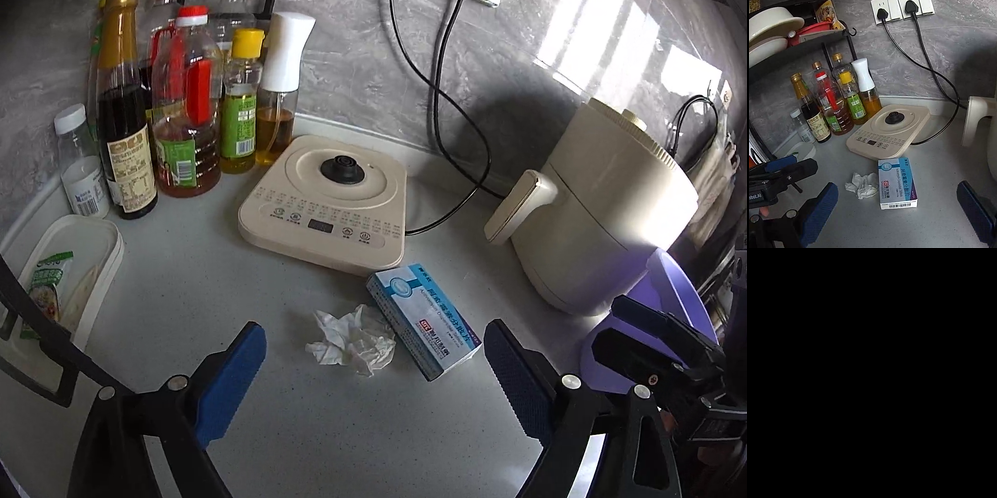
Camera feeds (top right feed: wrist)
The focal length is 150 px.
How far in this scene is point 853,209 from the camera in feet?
0.86

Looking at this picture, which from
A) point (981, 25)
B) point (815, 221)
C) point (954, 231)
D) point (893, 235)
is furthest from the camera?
point (981, 25)

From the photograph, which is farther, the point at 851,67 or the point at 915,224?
the point at 851,67

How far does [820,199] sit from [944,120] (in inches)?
15.85

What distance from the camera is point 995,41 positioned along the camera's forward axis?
223 mm

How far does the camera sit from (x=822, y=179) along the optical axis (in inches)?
14.04

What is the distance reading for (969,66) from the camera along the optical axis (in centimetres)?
30.5

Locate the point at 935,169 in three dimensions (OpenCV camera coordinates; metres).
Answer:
(0.126, 0.091, 0.277)

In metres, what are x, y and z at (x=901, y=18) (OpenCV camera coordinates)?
(0.064, -0.292, 0.332)

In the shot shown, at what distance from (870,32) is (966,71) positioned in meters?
0.31

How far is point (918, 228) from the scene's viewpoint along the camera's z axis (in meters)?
0.19

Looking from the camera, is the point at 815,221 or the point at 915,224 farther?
the point at 915,224

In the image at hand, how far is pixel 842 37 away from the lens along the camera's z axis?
43.9 centimetres

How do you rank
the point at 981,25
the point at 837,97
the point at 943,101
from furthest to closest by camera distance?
1. the point at 837,97
2. the point at 943,101
3. the point at 981,25

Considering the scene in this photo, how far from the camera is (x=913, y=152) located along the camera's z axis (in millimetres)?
336

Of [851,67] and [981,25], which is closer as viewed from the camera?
[981,25]

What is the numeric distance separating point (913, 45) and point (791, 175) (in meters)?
0.41

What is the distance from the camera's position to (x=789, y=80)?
0.48m

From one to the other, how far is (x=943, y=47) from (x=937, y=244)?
1.392 feet

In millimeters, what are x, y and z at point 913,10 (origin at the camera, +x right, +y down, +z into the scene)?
(86, -287, 287)

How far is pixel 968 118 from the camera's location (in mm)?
231

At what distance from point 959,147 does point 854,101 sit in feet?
1.11

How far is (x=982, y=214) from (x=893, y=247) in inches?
7.53
